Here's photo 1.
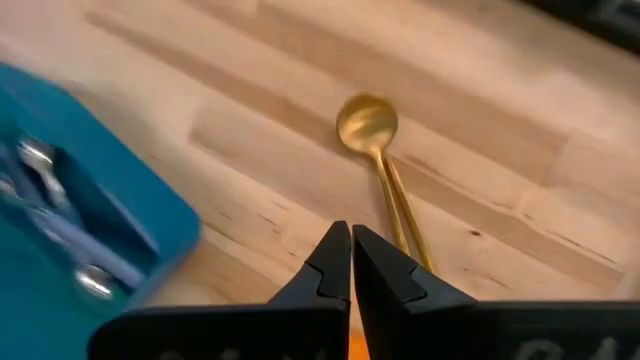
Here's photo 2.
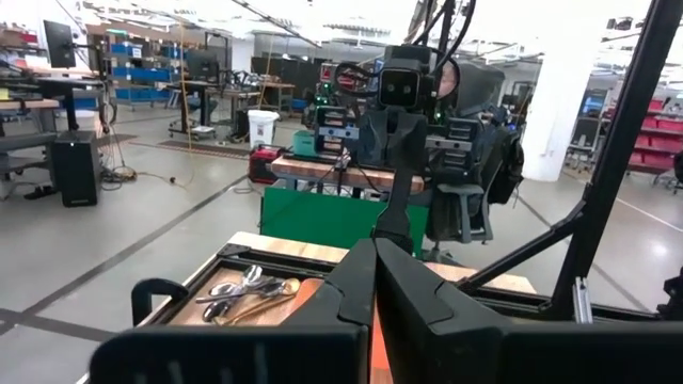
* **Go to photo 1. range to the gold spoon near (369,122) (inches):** 8.4
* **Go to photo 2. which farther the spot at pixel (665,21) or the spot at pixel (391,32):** spot at pixel (391,32)
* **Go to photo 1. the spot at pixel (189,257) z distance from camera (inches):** 9.3
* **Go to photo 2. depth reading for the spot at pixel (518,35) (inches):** 181.8
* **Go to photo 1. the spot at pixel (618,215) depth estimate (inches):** 8.3
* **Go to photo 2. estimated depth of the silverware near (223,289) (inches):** 27.1
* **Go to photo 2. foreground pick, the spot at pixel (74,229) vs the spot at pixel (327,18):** spot at pixel (74,229)
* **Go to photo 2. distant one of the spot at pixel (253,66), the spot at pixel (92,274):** spot at pixel (253,66)
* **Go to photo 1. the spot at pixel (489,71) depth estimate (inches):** 8.4
